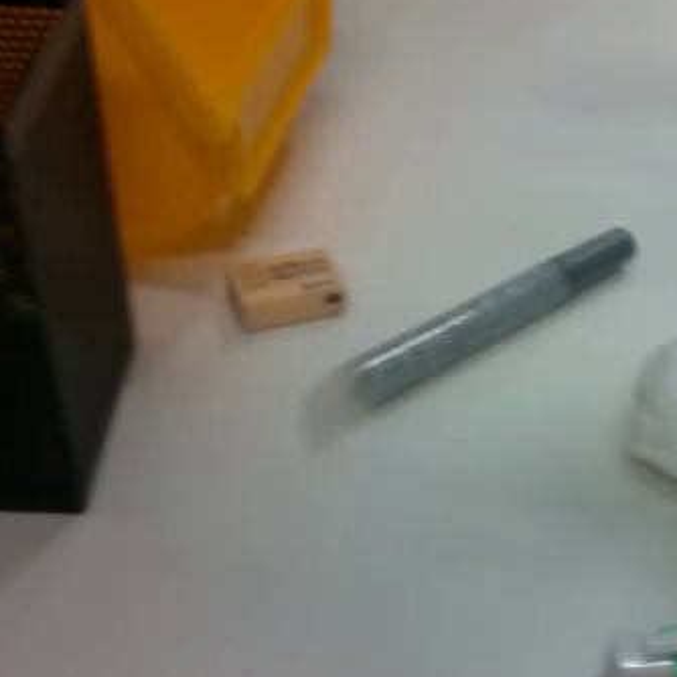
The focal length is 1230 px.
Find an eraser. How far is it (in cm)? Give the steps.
Position in the image: (288, 290)
Endpoints: (230, 298), (340, 280)
Size in pixels = √((340 - 230)² + (298 - 280)²) = 111 px
Actual size ≈ 3.3 cm
Distance = focal length × actual size / size in pixels = 1230 × 3.3 / 111 = 36.6 cm
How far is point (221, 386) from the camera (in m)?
0.350
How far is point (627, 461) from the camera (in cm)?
34.0
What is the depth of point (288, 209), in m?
0.418
